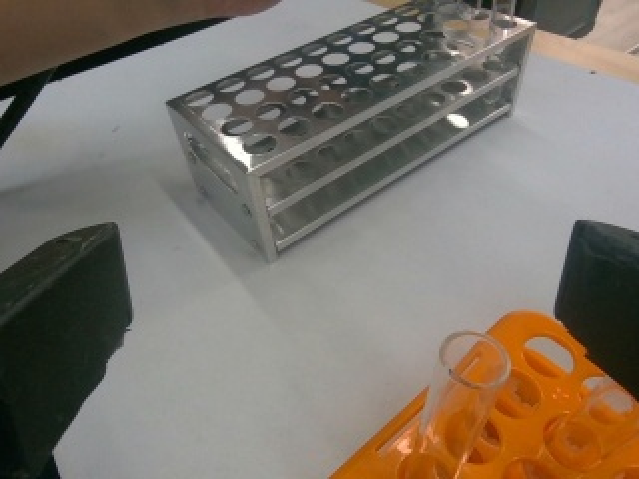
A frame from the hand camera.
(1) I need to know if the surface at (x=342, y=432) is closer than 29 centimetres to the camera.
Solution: yes
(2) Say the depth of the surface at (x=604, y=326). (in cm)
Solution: Close to 7.8 centimetres.
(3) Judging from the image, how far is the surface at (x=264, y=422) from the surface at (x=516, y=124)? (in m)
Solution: The distance is about 0.296 metres.
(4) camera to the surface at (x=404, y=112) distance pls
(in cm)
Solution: I'd estimate 28.9 centimetres.
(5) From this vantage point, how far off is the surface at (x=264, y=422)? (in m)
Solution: It's 0.202 metres away.
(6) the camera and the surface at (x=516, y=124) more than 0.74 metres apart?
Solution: no
